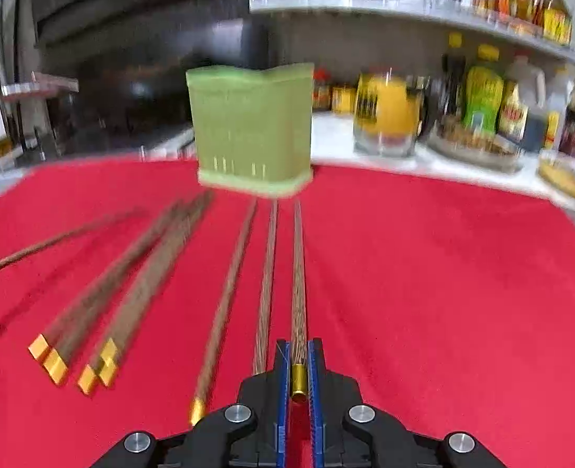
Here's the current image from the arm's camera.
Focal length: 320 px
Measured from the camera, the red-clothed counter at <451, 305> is 8 inches away.
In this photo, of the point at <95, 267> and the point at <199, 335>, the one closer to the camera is the point at <199, 335>.
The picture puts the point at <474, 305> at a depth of 8 inches.
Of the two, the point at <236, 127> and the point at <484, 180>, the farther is the point at <484, 180>.
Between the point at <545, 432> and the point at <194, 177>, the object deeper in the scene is the point at <194, 177>.
